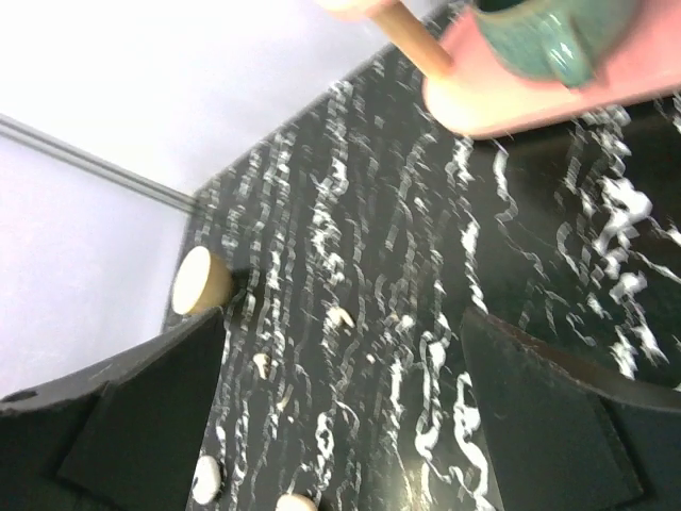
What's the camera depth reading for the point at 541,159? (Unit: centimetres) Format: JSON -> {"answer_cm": 35.8}
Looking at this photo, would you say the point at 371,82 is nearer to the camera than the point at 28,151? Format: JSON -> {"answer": true}
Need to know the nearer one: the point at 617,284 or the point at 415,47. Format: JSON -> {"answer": "point at 617,284"}
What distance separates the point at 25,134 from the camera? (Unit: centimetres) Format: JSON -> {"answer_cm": 80.0}
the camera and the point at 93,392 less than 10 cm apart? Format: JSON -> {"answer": true}
